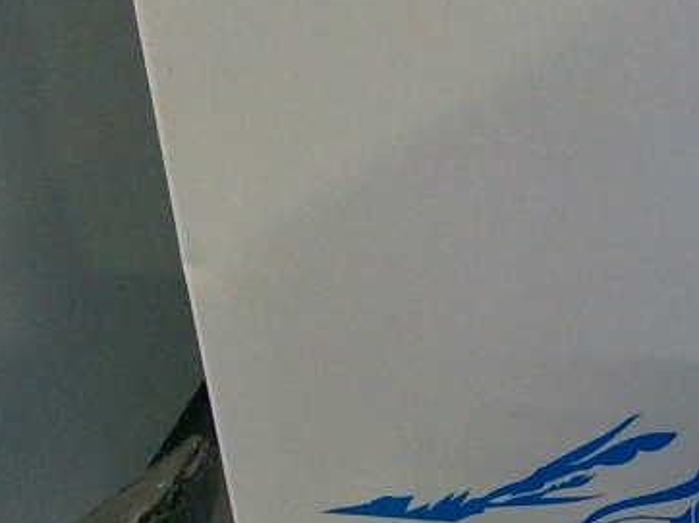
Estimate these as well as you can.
Input: So which is further, pixel x=329, y=226 or pixel x=696, y=26? Answer in a sentence.
Output: I'd go with pixel x=329, y=226.
Input: I want to know how far pixel x=311, y=41 is from the camera. Tell me briefly.
Output: Depth: 179 millimeters.
Input: In this picture, how far from the camera is pixel x=385, y=207? Answer in a sentence.
Output: It's about 195 millimeters away.
Input: What is the Euclidean distance between pixel x=329, y=226 and pixel x=696, y=26? Tell me briefly.
Output: Estimated: 98 millimeters.
Input: Please verify whether the lens is less than 100 millimeters from pixel x=487, y=338.
Output: No
